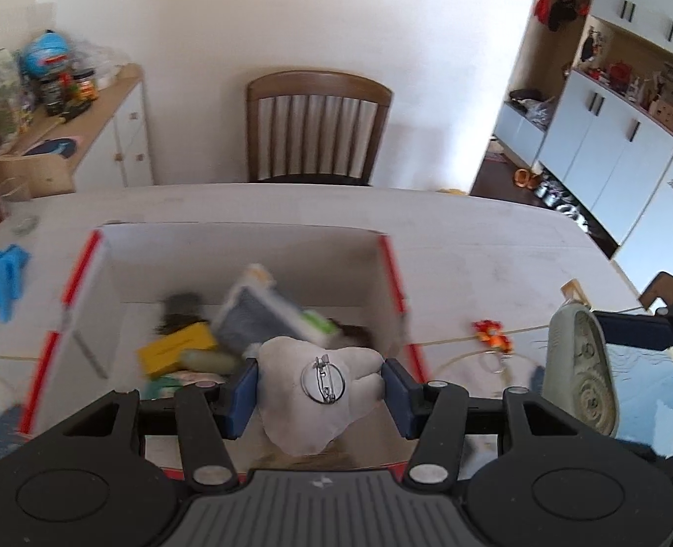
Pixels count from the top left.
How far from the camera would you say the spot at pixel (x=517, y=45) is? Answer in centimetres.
105.0
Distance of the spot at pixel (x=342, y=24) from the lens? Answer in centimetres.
93.5
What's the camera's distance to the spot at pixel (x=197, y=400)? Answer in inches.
3.6
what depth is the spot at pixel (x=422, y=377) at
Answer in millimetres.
245
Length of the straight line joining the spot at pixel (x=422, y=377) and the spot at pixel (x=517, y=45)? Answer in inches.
53.7
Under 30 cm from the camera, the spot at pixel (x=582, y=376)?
Yes
